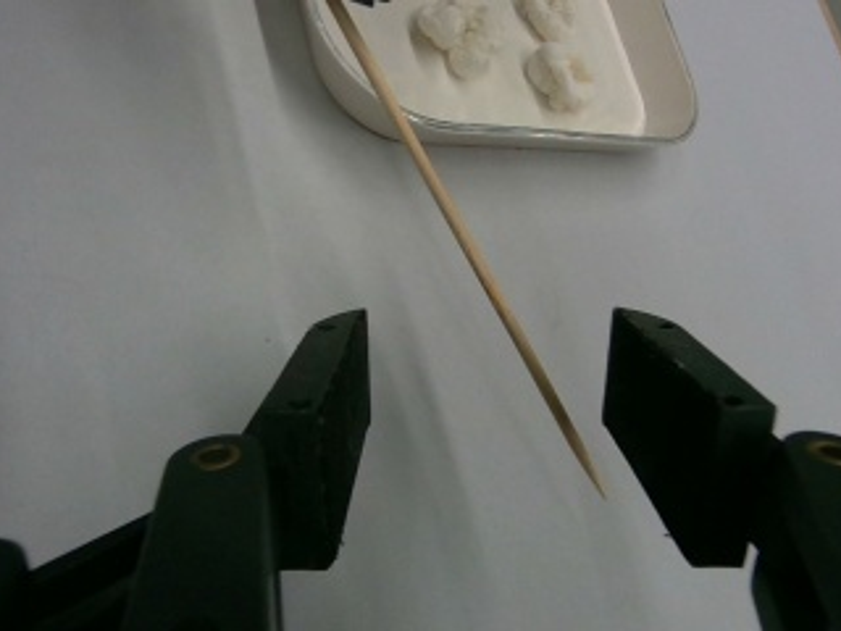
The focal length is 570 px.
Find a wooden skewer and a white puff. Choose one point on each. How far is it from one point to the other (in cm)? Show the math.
Wooden skewer: at (369, 64), depth: about 12.8 cm
White puff: at (558, 74), depth: about 18.0 cm
Offset in the image plane: about 5.7 cm
Depth offset = 18.0 - 12.8 = 5.2 cm
Straight-line distance = sqrt(offset in the image plane^2 + depth offset^2) = sqrt(5.7^2 + 5.2^2) = 7.7 cm
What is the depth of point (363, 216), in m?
0.141
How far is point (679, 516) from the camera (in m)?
0.078
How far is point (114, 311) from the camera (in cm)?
10.6
